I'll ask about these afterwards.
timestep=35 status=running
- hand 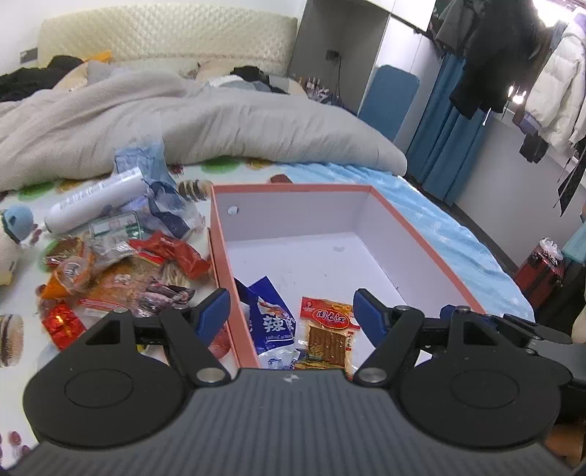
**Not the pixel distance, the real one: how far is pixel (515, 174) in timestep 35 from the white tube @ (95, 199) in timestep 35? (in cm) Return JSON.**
{"answer_cm": 241.3}

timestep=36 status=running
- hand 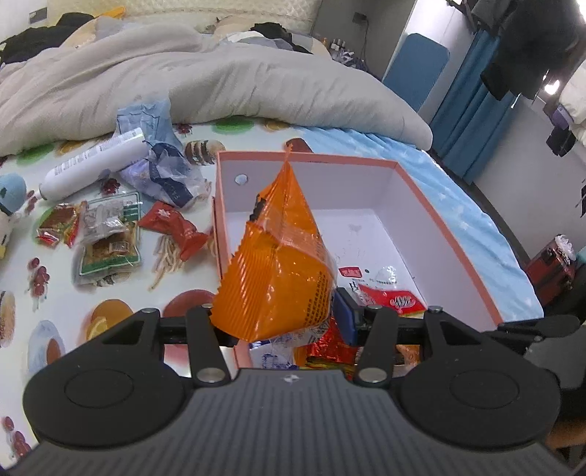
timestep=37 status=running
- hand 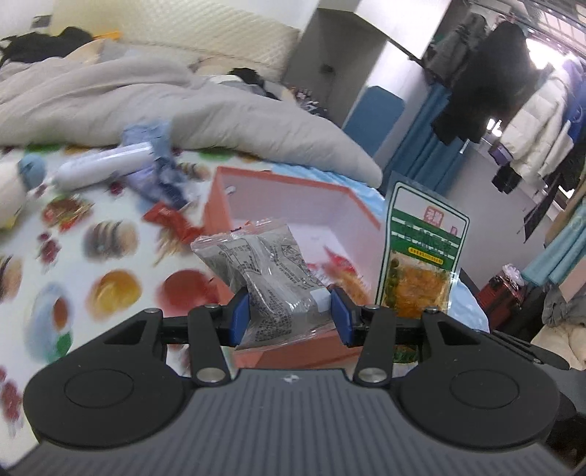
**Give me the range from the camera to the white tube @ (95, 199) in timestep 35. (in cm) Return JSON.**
{"answer_cm": 40.4}

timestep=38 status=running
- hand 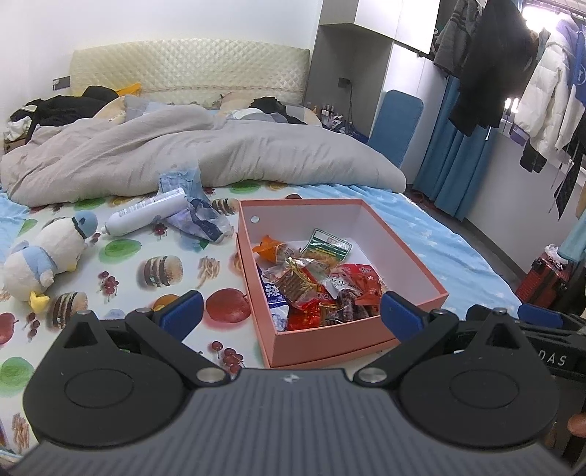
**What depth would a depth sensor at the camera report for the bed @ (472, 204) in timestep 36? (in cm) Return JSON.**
{"answer_cm": 67.2}

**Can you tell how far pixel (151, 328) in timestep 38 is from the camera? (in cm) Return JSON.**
{"answer_cm": 7.8}

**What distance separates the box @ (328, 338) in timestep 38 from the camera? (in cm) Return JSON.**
{"answer_cm": 34.8}

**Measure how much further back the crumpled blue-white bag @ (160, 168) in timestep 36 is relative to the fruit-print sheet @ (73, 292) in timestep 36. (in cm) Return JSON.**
{"answer_cm": 12.4}

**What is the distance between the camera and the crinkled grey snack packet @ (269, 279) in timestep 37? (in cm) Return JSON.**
{"answer_cm": 15.5}

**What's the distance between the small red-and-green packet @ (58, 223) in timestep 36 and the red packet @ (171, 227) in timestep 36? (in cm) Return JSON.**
{"answer_cm": 21.6}

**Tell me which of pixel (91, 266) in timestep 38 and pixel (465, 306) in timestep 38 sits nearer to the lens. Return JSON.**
{"answer": "pixel (91, 266) in timestep 38"}

